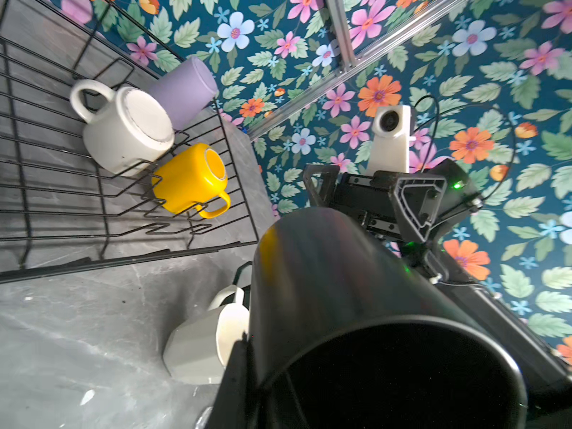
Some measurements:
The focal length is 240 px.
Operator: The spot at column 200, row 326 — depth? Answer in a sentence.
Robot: The camera is separated from the spot at column 200, row 326 by 28.5 centimeters.
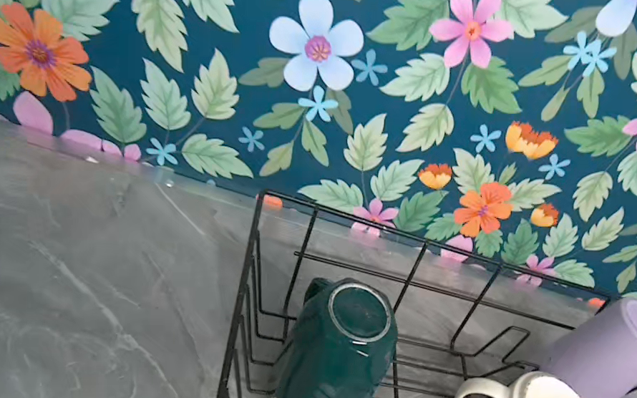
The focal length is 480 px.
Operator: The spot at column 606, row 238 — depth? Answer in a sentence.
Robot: The camera is separated from the spot at column 606, row 238 by 59.5 centimeters.
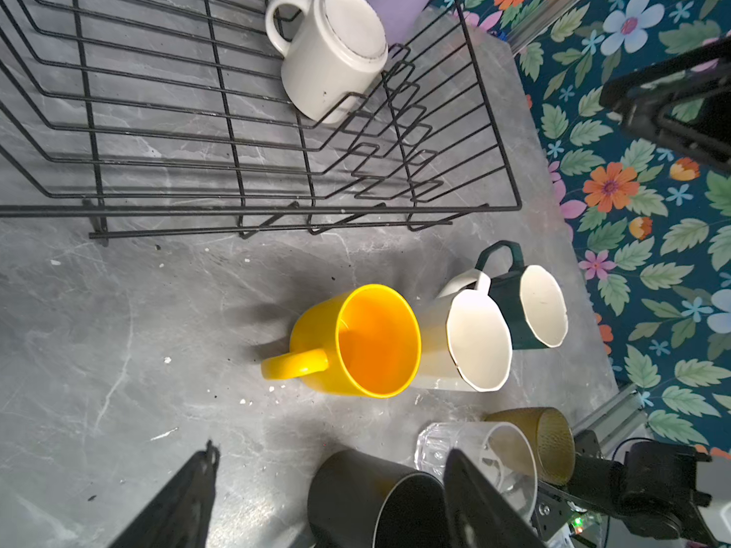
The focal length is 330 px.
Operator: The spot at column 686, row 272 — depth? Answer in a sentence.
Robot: The camera is separated from the spot at column 686, row 272 by 64.4 centimeters.
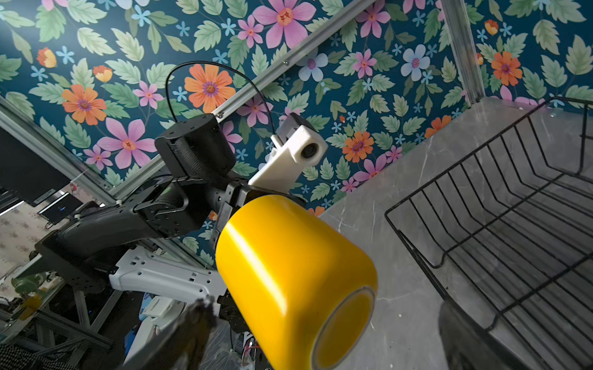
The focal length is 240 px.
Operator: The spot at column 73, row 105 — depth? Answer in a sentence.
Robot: The camera is separated from the spot at column 73, row 105 by 62.7 centimeters.
